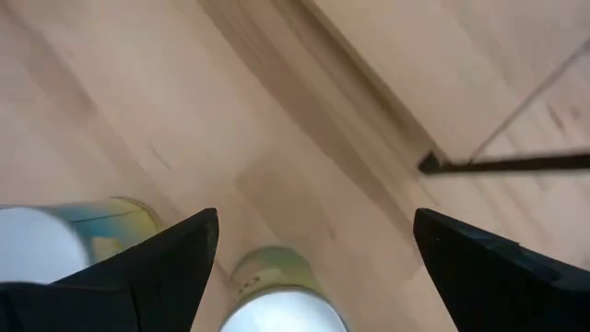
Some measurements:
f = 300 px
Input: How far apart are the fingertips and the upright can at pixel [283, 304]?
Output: 1.6 in
